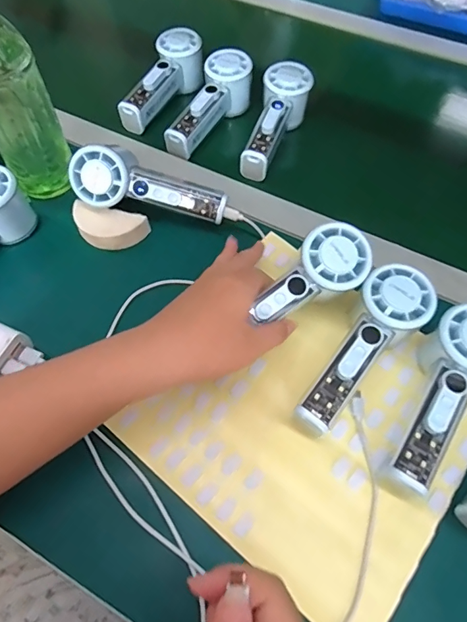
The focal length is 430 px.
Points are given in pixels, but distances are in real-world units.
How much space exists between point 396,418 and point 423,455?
1.86 inches

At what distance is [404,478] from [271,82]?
44.4 centimetres

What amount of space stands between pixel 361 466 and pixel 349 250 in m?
0.17

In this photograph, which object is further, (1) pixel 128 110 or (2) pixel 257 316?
(1) pixel 128 110

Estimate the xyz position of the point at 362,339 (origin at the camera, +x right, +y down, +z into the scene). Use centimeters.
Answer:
(10.1, 2.2, 33.6)

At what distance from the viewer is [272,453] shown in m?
0.33

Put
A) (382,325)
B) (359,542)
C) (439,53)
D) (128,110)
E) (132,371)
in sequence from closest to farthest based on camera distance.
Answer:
1. (132,371)
2. (359,542)
3. (382,325)
4. (128,110)
5. (439,53)

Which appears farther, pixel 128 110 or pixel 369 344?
pixel 128 110

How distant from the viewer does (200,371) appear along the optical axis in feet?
0.98

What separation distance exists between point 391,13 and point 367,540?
758mm

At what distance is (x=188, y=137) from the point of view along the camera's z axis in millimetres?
489

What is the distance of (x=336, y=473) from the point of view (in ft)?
1.09

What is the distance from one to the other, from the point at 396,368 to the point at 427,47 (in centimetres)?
58.0

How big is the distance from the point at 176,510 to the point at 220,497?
0.111ft

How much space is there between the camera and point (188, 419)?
349 mm

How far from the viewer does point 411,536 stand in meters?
0.31

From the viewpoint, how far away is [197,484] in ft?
1.07

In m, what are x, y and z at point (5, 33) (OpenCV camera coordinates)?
(-0.200, -0.243, 0.368)

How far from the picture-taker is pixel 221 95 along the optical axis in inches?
20.26

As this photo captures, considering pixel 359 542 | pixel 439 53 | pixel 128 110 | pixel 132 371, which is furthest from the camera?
pixel 439 53

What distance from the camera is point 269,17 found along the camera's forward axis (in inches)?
37.10

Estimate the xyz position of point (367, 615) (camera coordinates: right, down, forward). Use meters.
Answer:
(0.088, 0.201, 0.288)

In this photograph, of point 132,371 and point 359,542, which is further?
point 359,542
